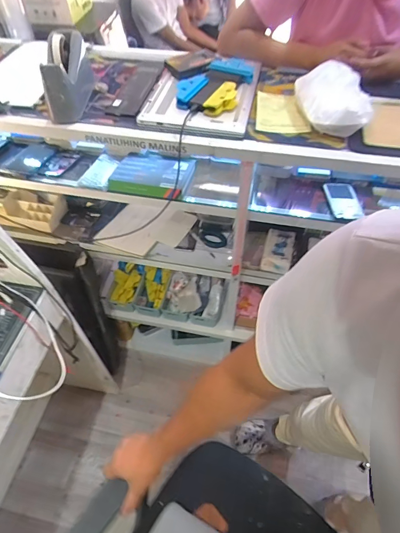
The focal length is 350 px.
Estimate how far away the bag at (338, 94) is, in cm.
67.9
